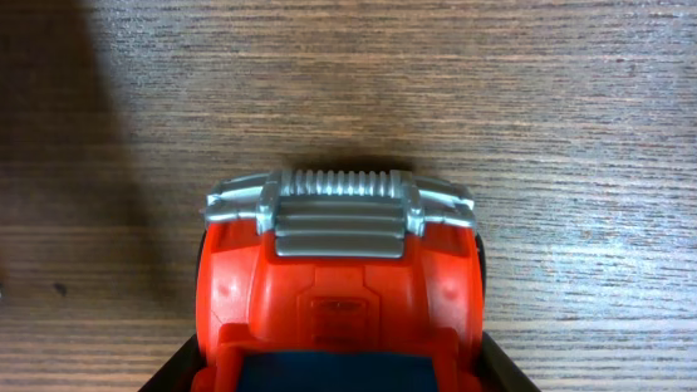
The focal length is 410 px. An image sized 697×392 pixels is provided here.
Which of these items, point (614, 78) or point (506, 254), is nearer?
point (614, 78)

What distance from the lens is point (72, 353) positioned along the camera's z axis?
13.9 centimetres

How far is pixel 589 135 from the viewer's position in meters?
0.098

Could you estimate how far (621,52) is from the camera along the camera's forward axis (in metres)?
0.089

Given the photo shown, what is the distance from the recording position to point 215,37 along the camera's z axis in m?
0.092

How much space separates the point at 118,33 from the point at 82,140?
0.030m

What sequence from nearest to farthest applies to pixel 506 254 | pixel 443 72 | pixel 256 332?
pixel 256 332, pixel 443 72, pixel 506 254

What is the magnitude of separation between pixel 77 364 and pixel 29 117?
3.52 inches

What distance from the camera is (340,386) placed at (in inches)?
2.65

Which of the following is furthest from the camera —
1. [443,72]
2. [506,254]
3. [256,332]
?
[506,254]

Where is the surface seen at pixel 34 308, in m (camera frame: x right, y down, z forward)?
(-0.102, 0.037, 0.130)

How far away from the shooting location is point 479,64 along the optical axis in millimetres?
92

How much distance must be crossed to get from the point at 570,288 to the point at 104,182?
134 millimetres

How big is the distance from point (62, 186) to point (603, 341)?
0.166 meters

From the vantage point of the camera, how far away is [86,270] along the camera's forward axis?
12.3cm

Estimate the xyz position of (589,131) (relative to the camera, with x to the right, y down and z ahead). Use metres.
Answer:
(0.058, -0.015, 0.097)

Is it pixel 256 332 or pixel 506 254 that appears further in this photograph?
pixel 506 254

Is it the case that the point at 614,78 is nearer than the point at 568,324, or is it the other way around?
the point at 614,78

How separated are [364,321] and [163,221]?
0.230 ft

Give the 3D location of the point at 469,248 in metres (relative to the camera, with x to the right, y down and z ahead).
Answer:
(0.023, 0.010, 0.079)

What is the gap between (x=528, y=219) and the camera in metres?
0.108

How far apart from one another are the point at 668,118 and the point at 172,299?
14.3 cm

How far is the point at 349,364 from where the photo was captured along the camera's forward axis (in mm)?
70
